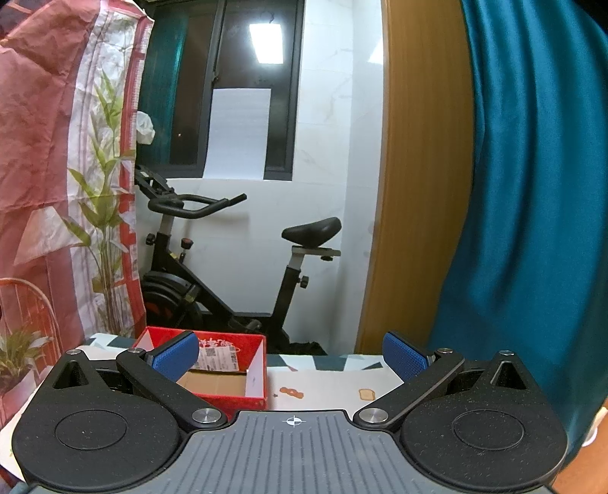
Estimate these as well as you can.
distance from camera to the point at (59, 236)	580 millimeters.
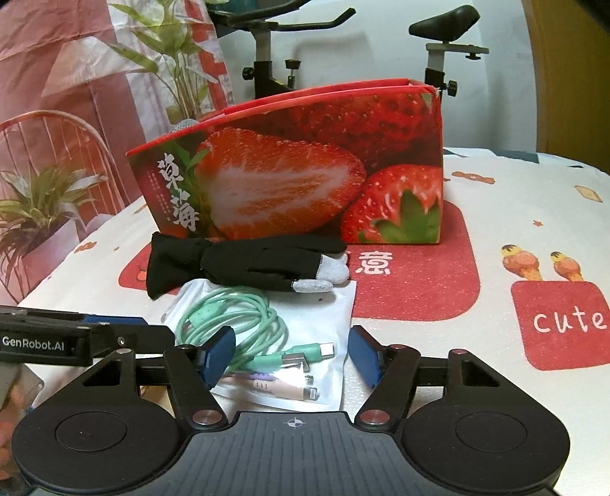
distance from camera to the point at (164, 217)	300 millimeters.
